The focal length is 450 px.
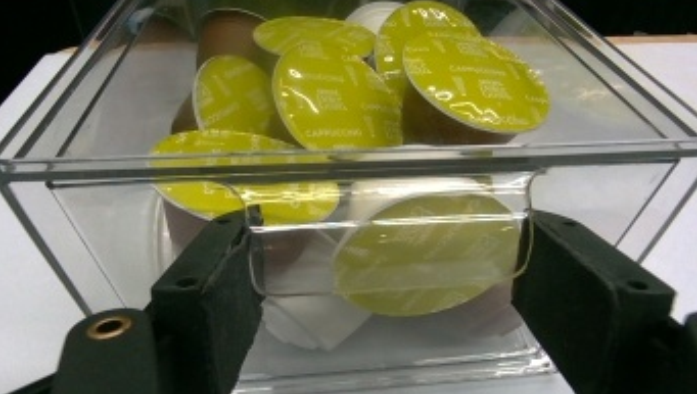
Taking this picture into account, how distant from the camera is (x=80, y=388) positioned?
0.055 metres

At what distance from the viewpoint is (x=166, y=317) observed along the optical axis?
7.1 cm

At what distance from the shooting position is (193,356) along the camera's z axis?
0.238ft

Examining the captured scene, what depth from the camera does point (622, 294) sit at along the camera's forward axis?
0.070 metres

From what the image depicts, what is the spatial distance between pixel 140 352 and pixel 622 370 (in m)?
0.076

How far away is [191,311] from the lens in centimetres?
7.0

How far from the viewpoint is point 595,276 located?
0.247 ft

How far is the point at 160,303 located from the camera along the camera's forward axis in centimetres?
7.0

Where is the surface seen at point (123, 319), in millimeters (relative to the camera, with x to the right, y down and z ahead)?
(-35, 19, 68)

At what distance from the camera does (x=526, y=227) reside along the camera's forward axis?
0.308ft

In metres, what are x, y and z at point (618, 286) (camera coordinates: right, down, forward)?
(0.044, 0.015, 0.071)

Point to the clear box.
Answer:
(620, 137)

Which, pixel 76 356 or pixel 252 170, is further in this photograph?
pixel 252 170

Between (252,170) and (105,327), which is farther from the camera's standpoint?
(252,170)

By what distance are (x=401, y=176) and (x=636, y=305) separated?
0.050 metres

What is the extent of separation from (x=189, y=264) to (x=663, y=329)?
3.14 inches
